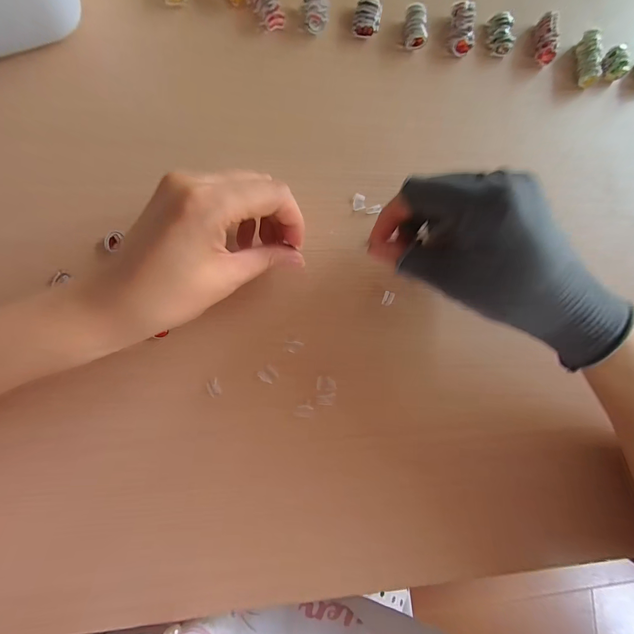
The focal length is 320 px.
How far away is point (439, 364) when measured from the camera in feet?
0.798

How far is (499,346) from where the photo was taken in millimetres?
235

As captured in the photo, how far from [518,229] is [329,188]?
0.135 m

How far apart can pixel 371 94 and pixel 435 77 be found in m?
0.055

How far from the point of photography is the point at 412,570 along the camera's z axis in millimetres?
242

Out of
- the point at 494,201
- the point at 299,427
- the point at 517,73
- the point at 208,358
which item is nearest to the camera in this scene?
the point at 494,201

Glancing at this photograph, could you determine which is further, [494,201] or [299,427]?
[299,427]

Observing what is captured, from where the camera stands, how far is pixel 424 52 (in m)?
0.259

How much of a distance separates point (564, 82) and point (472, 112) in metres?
0.095

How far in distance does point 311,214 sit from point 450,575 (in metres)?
0.289

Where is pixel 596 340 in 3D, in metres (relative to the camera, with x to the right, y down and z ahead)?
(0.148, 0.012, 0.170)

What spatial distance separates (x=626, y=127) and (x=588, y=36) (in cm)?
8.2

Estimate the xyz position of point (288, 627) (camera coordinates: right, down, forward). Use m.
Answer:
(-0.021, 0.234, 0.242)

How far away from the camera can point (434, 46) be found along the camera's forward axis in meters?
0.259

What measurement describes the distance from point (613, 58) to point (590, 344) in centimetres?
27.5

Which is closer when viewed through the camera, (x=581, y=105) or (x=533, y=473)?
(x=533, y=473)

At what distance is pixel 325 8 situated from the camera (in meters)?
0.238

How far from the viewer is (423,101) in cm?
25.7

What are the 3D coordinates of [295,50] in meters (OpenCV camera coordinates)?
(-0.017, -0.208, 0.249)

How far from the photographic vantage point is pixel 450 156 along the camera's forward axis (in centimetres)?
25.0

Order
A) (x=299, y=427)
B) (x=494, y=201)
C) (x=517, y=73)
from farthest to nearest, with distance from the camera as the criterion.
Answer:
(x=517, y=73)
(x=299, y=427)
(x=494, y=201)

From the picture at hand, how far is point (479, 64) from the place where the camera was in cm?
26.5
